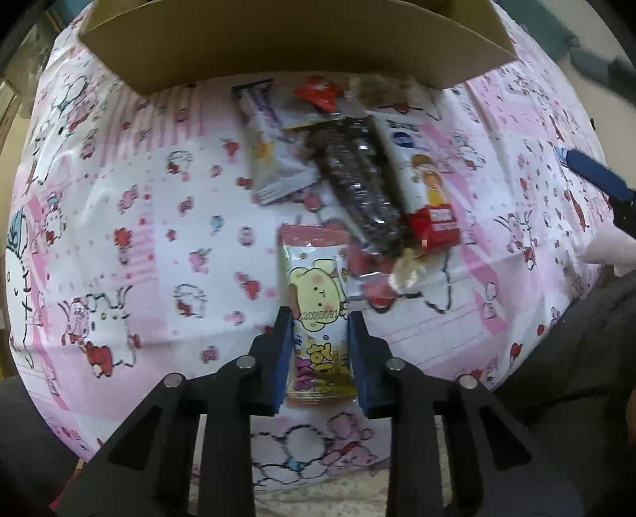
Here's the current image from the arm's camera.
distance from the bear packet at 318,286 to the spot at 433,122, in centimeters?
It's about 16.7 cm.
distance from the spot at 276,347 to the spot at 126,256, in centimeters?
It's about 10.3 cm.
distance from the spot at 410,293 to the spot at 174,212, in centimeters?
It's about 14.4 cm.
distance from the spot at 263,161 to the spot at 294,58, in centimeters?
It's about 9.1 cm.
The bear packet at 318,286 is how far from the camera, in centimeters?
Looks like 11.7 cm.
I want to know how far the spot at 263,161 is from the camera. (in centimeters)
The depth is 12.2 cm.
